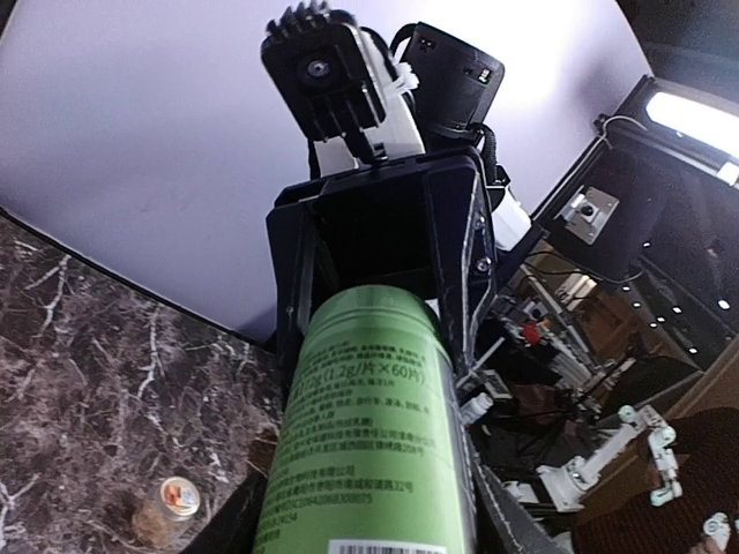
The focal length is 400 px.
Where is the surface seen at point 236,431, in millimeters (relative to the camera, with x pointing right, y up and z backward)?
(-170, -210, -501)

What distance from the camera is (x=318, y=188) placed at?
185mm

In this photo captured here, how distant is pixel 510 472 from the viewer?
2.912 ft

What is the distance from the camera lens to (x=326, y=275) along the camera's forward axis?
17.8 centimetres

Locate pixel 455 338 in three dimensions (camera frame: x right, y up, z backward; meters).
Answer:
(0.029, -0.018, -0.116)

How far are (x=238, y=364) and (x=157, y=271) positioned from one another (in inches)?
8.82

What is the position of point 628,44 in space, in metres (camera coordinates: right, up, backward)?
(0.537, 0.467, -0.567)

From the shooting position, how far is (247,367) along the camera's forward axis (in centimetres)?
62.2

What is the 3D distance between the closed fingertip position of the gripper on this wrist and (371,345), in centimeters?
3.8

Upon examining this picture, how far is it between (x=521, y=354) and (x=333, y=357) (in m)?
3.764

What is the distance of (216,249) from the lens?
0.651 metres

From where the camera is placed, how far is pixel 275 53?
0.119 m

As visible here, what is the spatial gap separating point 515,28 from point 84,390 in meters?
0.817

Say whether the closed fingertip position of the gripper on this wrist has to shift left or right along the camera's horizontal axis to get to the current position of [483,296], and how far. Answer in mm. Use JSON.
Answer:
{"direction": "right", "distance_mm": 51}

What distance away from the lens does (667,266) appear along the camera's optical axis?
4065 mm

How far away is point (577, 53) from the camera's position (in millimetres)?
569

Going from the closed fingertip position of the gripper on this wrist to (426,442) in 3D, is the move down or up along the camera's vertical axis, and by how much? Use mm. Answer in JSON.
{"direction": "up", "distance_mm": 21}

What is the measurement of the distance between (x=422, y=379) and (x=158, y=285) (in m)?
0.681

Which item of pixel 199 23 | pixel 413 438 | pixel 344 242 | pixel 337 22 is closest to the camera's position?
pixel 413 438

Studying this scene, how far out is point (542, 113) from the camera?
2.063ft

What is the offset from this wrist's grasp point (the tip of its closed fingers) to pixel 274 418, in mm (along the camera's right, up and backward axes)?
(-132, -159, -479)

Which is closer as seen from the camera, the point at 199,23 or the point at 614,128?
the point at 199,23

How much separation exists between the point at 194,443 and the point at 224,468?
0.159 ft

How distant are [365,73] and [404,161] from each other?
54mm

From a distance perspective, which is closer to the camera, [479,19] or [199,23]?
[199,23]

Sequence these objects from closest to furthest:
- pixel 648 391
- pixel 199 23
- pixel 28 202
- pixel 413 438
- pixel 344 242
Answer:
pixel 413 438, pixel 344 242, pixel 199 23, pixel 28 202, pixel 648 391

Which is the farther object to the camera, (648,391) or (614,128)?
(648,391)
